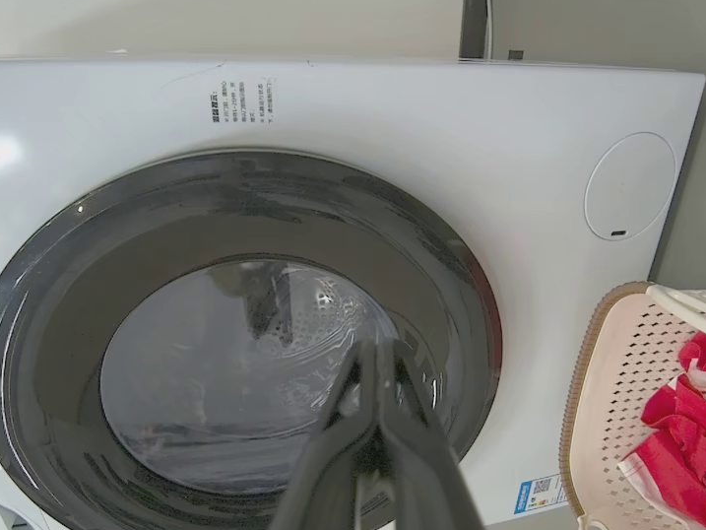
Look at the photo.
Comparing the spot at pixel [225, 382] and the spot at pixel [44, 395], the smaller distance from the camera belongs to the spot at pixel [44, 395].
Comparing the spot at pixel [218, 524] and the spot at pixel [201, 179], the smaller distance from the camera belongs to the spot at pixel [201, 179].
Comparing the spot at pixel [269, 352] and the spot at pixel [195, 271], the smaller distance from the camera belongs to the spot at pixel [195, 271].
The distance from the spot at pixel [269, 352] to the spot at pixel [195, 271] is 14.1 centimetres.
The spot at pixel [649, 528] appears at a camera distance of 46.1 centimetres.
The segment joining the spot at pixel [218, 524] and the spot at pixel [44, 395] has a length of 24.6 centimetres.
